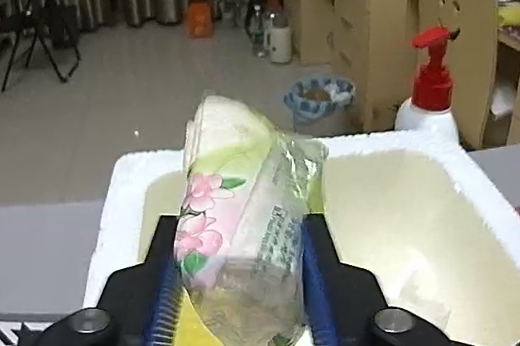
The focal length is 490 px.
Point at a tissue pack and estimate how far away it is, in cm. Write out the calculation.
Location: (244, 233)
Edges: (178, 223), (300, 237)
Apparent size = √((300 - 178)² + (237 - 223)²) = 123 px
Real size ≈ 2.8 cm
Depth = focal length · real size / apparent size = 490 · 2.8 / 123 = 11.2 cm
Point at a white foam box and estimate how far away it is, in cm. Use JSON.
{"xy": [511, 224], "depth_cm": 17.5}
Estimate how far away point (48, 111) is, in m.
2.419
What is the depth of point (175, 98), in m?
2.490
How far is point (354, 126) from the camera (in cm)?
206.5
